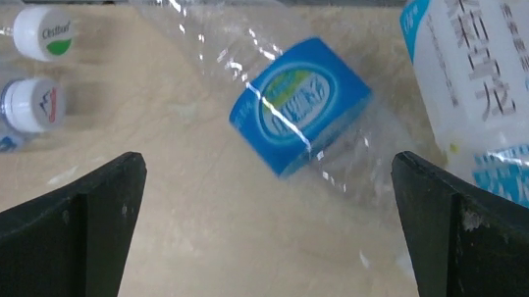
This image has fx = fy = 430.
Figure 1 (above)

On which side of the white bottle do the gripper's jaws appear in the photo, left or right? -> Left
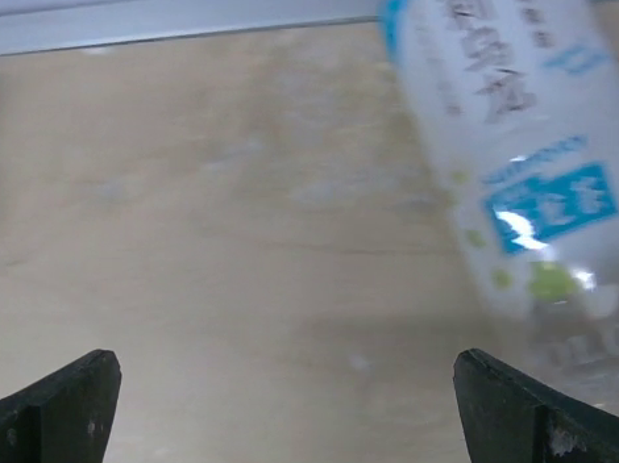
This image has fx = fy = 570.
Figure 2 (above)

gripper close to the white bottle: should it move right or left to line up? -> Right
